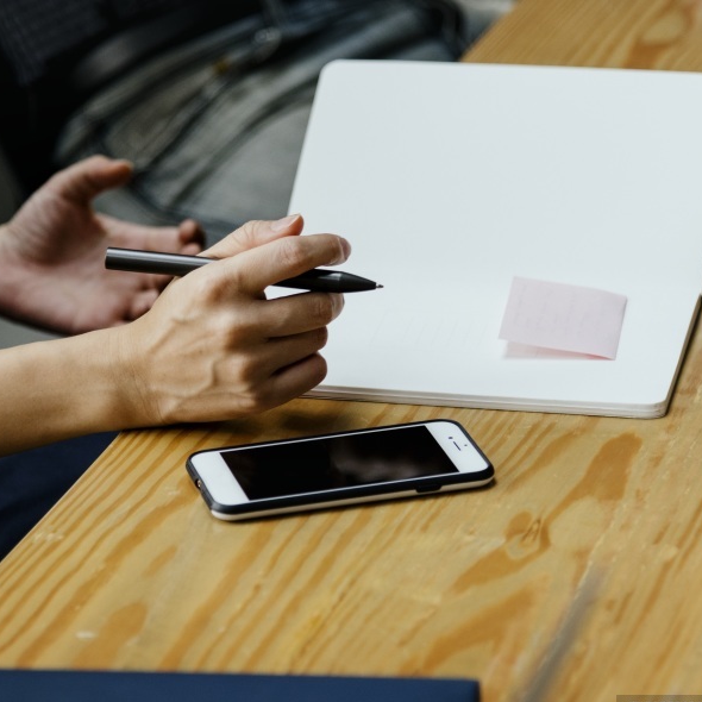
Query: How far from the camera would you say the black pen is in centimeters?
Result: From the viewpoint of this photo, the black pen is 91.8 cm away.
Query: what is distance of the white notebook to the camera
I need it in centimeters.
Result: The camera sees the white notebook at a depth of 98.0 cm.
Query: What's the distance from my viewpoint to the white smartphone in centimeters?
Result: The depth of the white smartphone is 85.4 cm.
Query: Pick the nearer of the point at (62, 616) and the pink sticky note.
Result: The point at (62, 616) and the pink sticky note differ in depth, and the closer of them is the point at (62, 616).
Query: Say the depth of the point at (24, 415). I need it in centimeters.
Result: The distance from the camera to the point at (24, 415) comes out to 91.8 cm.
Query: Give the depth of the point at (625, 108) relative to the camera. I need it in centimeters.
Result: The point at (625, 108) appears at a camera distance of 99.6 cm.
